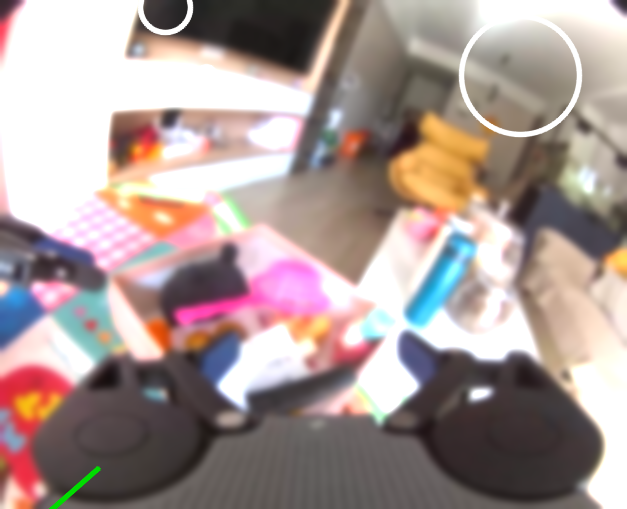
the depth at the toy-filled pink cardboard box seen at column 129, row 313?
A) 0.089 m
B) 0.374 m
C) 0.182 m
C)
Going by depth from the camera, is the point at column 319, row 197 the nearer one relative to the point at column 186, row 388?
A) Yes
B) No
B)
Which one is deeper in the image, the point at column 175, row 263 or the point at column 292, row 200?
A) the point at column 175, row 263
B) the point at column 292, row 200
B)
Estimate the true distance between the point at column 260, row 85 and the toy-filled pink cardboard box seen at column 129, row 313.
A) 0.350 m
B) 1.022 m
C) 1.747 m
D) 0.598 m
C)
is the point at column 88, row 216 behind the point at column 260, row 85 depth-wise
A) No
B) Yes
A)
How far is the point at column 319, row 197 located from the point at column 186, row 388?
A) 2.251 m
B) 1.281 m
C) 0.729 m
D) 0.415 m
A)
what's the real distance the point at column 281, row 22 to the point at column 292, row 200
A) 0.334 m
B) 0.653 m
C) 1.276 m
C)
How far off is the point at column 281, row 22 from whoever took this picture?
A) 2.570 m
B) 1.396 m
B)
